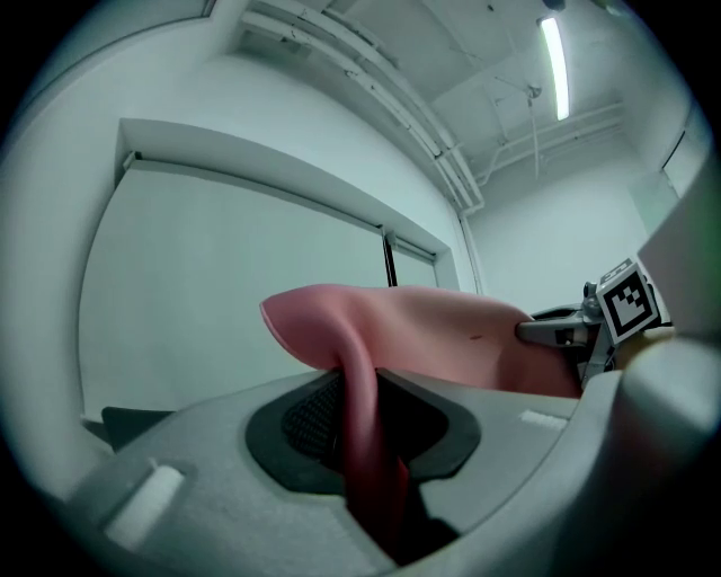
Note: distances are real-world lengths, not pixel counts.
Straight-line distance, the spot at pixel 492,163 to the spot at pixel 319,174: 3209 mm.
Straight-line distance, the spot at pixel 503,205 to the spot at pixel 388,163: 2504 mm.
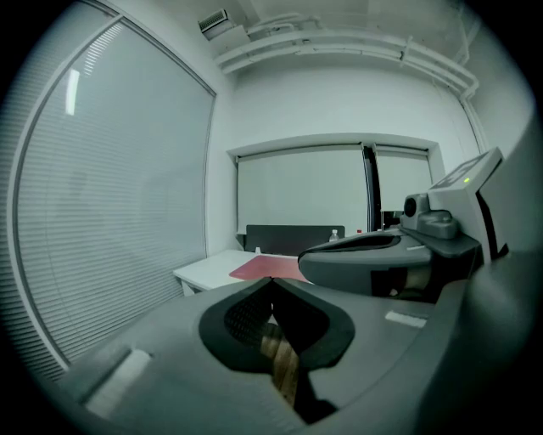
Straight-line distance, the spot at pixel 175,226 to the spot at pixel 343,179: 1401 mm.
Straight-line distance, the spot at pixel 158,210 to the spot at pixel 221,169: 736 mm.
